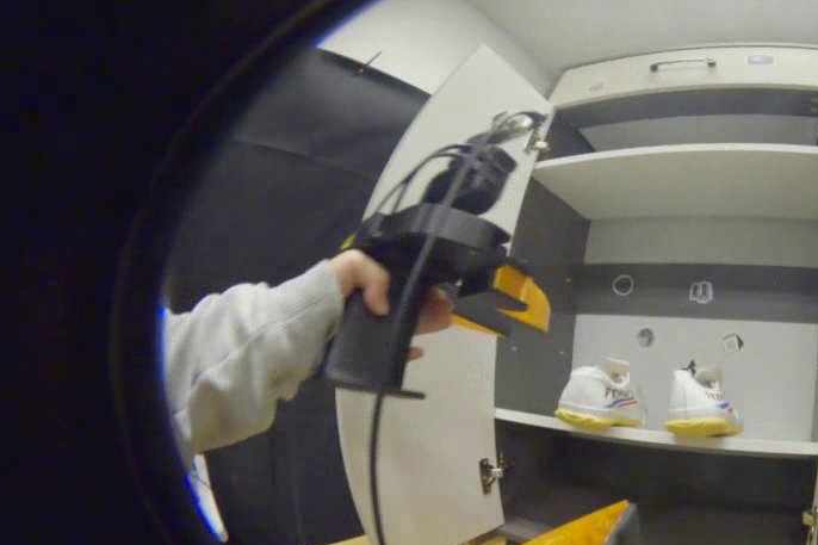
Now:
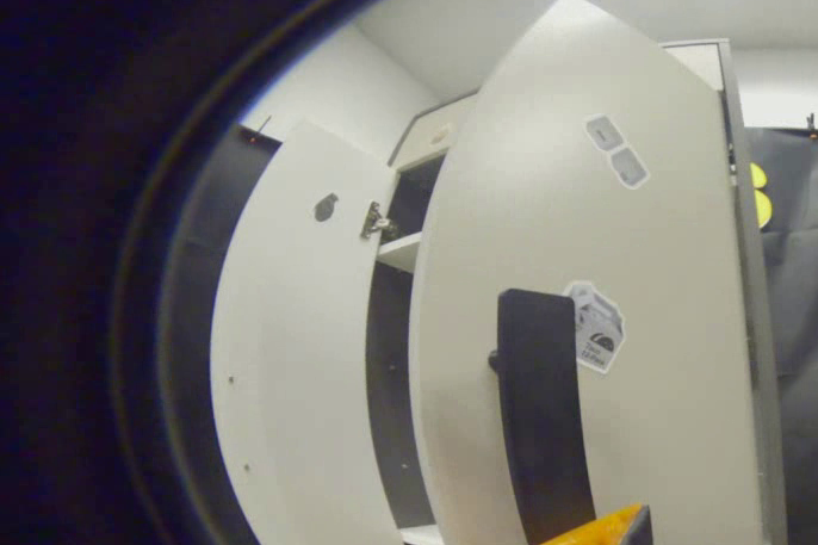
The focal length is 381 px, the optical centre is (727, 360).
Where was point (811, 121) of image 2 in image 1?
out of view
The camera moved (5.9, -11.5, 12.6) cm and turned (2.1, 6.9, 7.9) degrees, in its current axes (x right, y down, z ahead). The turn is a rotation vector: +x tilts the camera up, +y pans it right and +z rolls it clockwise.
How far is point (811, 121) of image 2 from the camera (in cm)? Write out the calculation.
Match in image 1: out of view, so can't triangulate
Depth ≈ 93.8 cm
